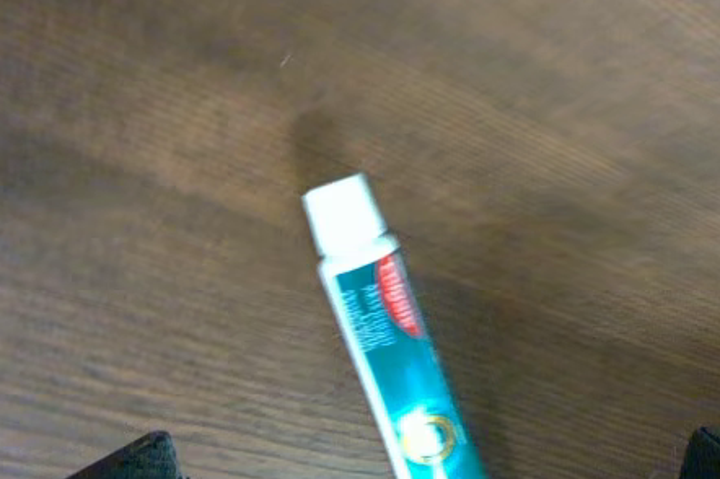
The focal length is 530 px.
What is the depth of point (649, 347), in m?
0.200
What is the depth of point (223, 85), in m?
0.149
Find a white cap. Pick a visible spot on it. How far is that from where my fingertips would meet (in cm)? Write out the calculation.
Where the fingertips would meet: pixel (433, 459), depth ≈ 9.5 cm
White cap: pixel (344, 215), depth ≈ 14.4 cm
Forward = object depth − fingertip depth = 14.4 − 9.5 = 4.9 cm
Right of the fingertips ≈ -2.5 cm
Down from the fingertips ≈ -4.9 cm
Total distance = √(forward² + right² + down²) = √(4.9² + (-2.5)² + (-4.9)²) = 7.4 cm
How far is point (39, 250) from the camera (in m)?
0.137
